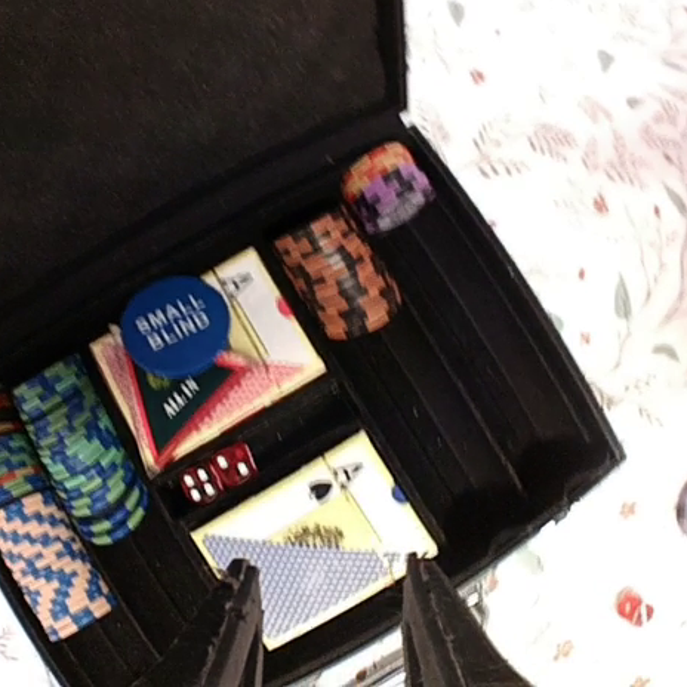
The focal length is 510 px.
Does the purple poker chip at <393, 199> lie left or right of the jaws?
I'm going with right.
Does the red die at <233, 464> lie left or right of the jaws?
I'm going with left.
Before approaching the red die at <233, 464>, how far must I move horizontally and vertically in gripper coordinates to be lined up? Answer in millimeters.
Shift 45 mm left and 62 mm down.
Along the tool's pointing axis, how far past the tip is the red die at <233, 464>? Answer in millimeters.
Close to 106 mm.
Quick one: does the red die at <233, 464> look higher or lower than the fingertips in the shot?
The red die at <233, 464> is higher in the shot.
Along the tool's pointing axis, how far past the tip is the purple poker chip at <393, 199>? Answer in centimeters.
Roughly 16.1 cm ahead of the tips.
